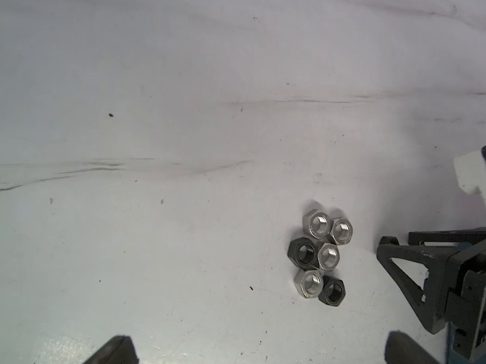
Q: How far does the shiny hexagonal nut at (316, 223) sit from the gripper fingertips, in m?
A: 0.174 m
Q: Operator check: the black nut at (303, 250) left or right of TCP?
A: right
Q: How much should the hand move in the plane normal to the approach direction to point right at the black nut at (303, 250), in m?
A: right 0.051 m; down 0.069 m
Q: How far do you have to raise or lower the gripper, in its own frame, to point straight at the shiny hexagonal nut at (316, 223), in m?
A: down 0.051 m
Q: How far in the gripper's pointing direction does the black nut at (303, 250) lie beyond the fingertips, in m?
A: 0.137 m
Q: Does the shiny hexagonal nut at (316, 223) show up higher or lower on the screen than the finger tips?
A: higher
